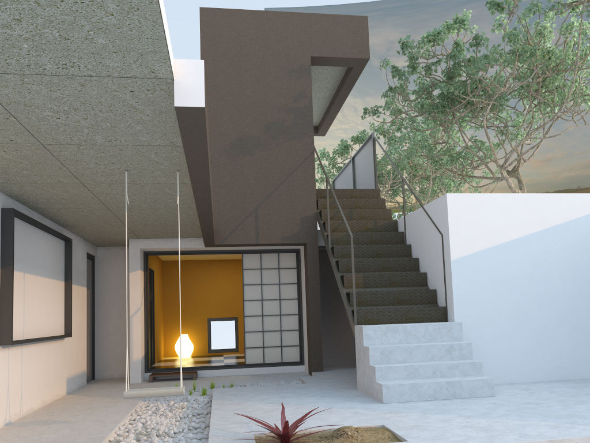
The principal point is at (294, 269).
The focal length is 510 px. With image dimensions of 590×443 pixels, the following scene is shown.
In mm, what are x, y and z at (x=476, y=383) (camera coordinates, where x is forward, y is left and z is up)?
(5056, -1807, -1134)

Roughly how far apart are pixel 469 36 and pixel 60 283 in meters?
19.2

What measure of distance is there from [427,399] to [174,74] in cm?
378

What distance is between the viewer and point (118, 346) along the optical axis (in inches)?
332

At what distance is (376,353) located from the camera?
535cm

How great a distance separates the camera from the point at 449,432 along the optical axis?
367 cm

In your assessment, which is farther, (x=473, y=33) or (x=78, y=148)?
(x=473, y=33)

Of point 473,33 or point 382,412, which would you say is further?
point 473,33

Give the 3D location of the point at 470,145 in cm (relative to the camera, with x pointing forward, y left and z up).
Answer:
(1478, -510, 362)

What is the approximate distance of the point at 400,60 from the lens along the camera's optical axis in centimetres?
2062

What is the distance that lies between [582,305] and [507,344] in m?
1.10

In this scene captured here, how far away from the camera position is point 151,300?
357 inches

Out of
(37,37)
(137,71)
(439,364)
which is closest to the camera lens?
(37,37)

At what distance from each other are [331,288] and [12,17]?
21.7 feet

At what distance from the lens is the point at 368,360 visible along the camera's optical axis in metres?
5.36

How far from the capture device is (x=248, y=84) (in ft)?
26.2

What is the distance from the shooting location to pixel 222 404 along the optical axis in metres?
5.20

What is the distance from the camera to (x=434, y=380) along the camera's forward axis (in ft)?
16.6

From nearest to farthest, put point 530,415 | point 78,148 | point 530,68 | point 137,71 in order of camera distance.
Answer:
point 137,71 → point 78,148 → point 530,415 → point 530,68

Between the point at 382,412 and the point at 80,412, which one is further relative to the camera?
the point at 80,412

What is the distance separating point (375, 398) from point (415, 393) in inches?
16.1

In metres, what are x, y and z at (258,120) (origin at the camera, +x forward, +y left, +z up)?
(7.96, 0.57, 2.34)

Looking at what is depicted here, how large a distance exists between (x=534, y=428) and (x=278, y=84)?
6.32 m
